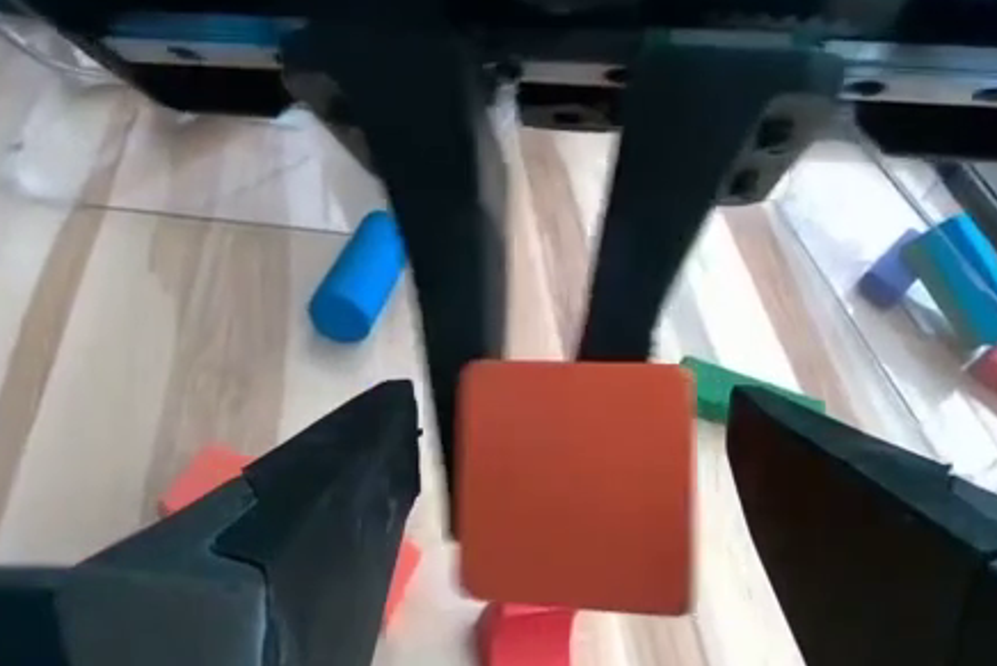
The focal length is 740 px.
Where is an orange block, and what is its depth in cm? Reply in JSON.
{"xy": [575, 488], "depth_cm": 9.2}
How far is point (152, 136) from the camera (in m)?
0.391
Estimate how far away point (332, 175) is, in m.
0.407
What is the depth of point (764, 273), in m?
0.450
